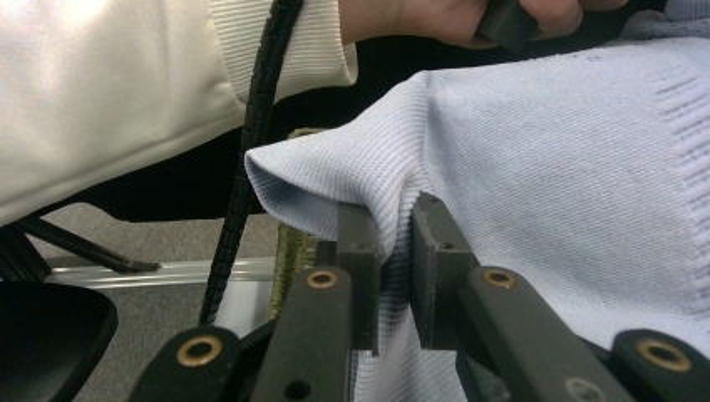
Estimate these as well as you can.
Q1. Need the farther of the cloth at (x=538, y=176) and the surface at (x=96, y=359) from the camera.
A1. surface at (x=96, y=359)

